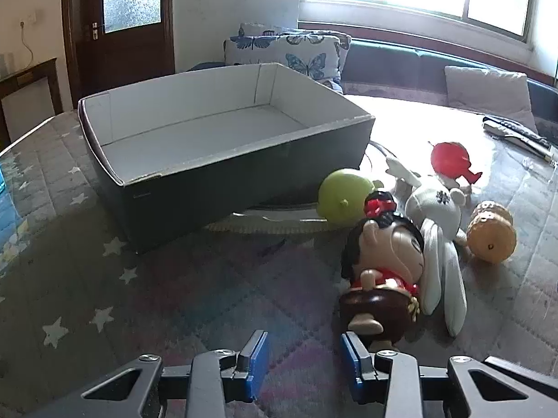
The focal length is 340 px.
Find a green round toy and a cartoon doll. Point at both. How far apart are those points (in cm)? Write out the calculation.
Green round toy: at (345, 195), depth ≈ 25.5 cm
Cartoon doll: at (382, 268), depth ≈ 19.1 cm
Gap in the image plane ≈ 5.6 cm
Depth gap = 25.5 - 19.1 = 6.4 cm
Straight-line distance = √(gap in the image plane² + depth gap²) = √(5.6² + 6.4²) = 8.5 cm
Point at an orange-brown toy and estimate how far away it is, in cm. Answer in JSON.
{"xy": [491, 233], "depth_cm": 24.8}
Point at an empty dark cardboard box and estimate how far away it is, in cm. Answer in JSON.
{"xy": [230, 174], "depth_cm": 25.8}
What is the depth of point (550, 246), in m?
0.295
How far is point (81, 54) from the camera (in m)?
1.690
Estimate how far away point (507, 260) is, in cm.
27.2
